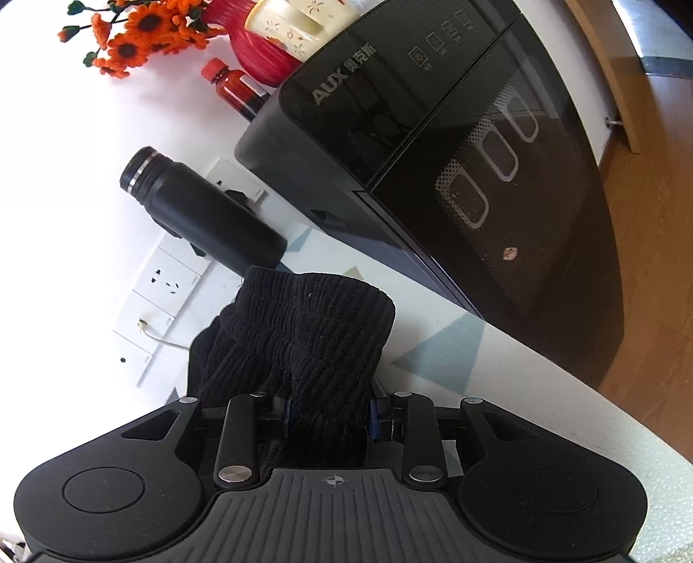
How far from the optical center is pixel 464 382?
13.5cm

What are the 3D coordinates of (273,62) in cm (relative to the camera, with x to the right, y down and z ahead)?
(-6.6, -27.3, 29.4)

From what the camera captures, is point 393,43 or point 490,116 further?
point 490,116

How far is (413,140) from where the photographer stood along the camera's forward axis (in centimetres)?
20.5

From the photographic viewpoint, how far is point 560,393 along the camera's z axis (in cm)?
9.7

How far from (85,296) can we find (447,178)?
1.825 feet

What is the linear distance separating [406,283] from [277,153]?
17.1 centimetres

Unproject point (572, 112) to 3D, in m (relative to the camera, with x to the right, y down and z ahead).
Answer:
(0.284, -0.221, 0.251)

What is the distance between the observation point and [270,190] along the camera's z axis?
47.8 centimetres

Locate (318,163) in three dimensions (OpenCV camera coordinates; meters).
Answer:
(-0.009, -0.101, 0.225)

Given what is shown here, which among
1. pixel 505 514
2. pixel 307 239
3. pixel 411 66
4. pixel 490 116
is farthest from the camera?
pixel 307 239

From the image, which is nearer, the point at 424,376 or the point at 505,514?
the point at 505,514

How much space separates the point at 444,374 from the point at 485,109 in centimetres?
22.0

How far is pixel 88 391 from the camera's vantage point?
48.3cm

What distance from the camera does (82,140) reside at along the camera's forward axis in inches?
13.95

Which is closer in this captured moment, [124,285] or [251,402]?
[251,402]

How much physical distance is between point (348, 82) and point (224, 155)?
327mm

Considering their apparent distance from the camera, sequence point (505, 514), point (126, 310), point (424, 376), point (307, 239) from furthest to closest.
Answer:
point (126, 310)
point (307, 239)
point (424, 376)
point (505, 514)

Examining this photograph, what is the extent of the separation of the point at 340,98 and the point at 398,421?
188mm

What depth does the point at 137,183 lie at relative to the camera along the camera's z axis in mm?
342

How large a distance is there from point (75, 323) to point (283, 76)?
1.693ft

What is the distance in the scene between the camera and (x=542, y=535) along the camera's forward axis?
0.111 ft

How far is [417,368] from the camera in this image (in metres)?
0.162
